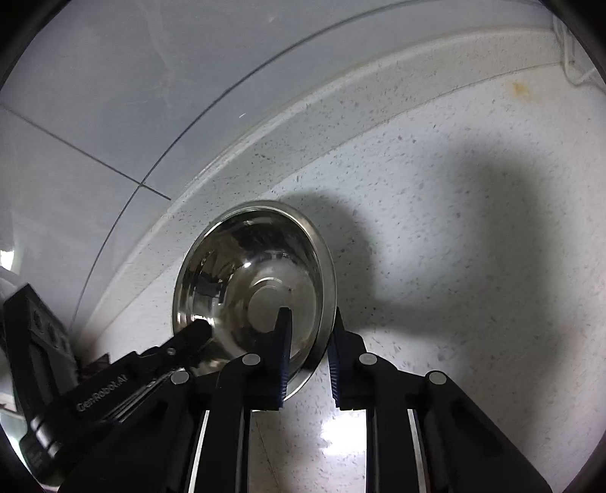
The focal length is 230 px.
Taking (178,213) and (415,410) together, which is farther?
(178,213)

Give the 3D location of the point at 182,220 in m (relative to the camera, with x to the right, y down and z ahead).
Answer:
(-0.113, -0.032, 0.193)

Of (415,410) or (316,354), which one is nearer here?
(415,410)

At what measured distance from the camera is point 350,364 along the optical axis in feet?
0.262

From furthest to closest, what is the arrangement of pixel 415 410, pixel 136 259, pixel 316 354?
pixel 136 259
pixel 316 354
pixel 415 410

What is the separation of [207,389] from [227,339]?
9.4cm

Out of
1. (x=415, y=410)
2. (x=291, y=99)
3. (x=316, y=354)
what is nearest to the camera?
(x=415, y=410)

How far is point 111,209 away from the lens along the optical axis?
0.528 ft

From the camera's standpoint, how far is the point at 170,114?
0.115 metres

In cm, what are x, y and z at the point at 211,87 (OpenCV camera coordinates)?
(-5.9, -10.5, 11.0)

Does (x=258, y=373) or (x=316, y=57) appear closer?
(x=258, y=373)

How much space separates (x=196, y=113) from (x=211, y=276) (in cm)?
11.9

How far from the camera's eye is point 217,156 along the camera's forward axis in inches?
5.96

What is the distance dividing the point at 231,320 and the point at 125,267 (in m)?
0.183

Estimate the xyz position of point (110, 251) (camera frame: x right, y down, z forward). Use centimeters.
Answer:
(-22.9, -0.5, 20.4)

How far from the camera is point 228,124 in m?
0.135

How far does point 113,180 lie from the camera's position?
13.8 cm

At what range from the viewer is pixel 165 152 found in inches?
5.46

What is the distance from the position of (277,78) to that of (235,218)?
0.319 feet

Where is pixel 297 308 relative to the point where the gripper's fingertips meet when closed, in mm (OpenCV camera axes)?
(-6, -1, 25)

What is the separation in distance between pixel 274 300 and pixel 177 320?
76mm

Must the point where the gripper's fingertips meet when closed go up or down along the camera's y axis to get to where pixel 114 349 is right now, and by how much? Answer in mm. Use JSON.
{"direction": "down", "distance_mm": 131}

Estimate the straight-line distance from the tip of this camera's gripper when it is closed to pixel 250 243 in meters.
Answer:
0.069

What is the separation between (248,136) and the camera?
0.145 metres

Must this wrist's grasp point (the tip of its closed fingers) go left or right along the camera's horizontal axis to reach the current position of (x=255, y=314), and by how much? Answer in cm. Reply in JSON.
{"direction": "left", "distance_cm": 3.8}

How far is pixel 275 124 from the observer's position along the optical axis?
0.467 feet

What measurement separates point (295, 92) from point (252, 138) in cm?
4.5
